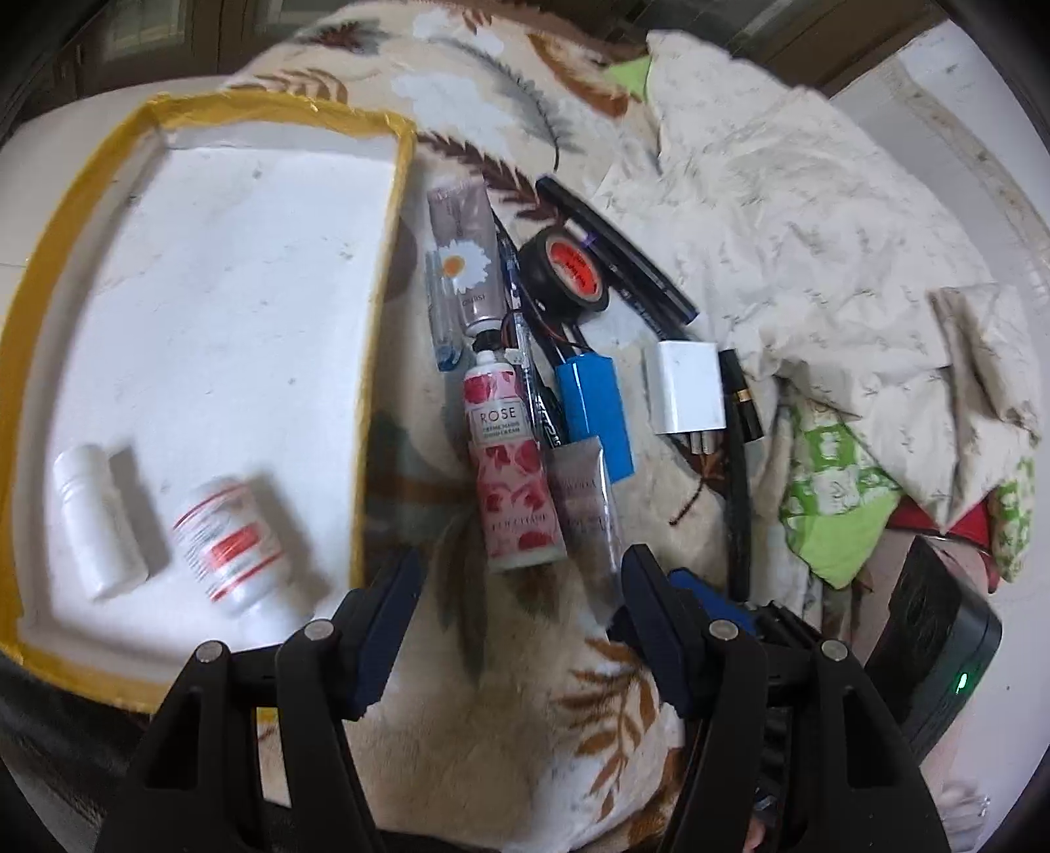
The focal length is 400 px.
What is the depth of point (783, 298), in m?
0.277
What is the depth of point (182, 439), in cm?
12.9
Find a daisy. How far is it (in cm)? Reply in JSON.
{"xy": [466, 263], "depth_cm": 19.7}
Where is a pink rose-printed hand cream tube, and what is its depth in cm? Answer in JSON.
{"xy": [509, 473], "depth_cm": 18.6}
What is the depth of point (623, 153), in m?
0.301
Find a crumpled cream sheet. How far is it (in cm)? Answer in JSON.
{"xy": [821, 230], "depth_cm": 23.3}
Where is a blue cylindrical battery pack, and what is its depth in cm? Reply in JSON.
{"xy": [594, 407], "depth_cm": 20.2}
